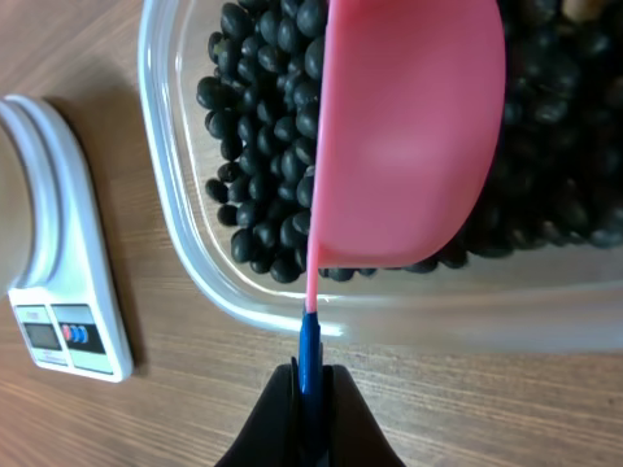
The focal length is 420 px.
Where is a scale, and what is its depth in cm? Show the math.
Position in the image: (62, 293)
Opposite edges: (16, 94), (81, 375)
Span in the image = √((81 - 16)² + (375 - 94)²) = 288 px
True span ≈ 21.5 cm
Distance = focal length · true span / span in the image = 420 · 21.5 / 288 = 31.4 cm
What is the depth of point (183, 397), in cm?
28.1
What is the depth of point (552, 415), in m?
0.149
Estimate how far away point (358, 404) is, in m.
0.073
